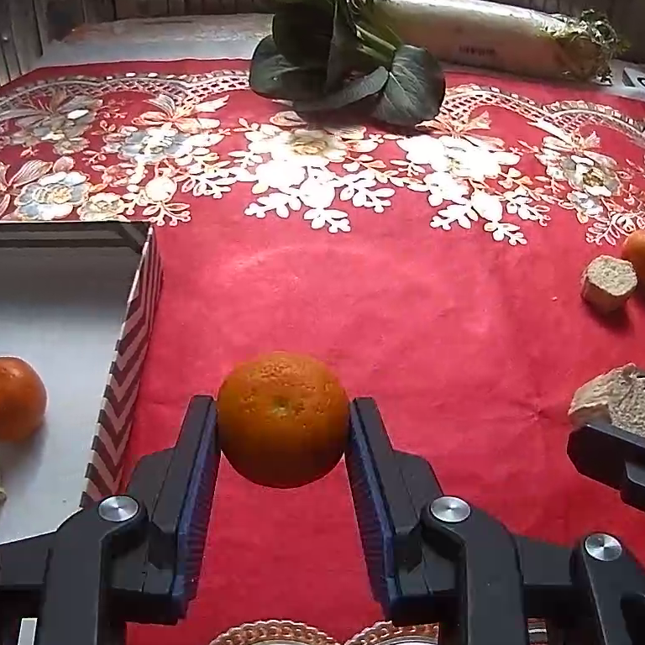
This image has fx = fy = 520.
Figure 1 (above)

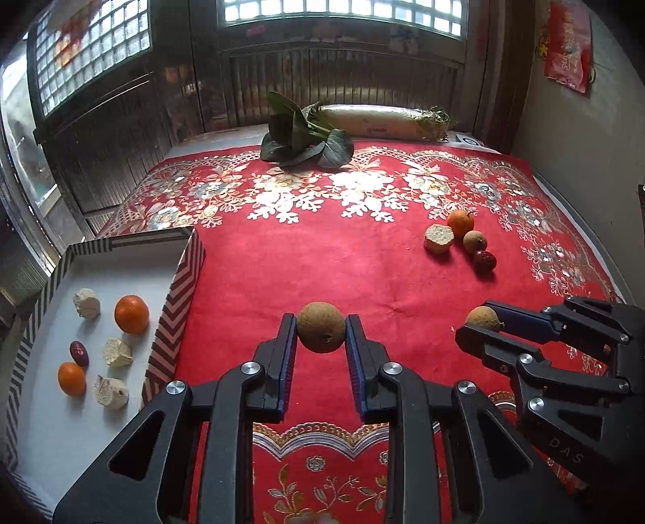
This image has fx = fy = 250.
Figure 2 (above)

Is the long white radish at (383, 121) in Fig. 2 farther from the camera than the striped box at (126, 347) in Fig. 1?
Yes
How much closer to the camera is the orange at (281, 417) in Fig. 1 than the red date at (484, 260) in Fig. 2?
104 mm
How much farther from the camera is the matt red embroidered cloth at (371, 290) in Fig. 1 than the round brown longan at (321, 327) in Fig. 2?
146 mm
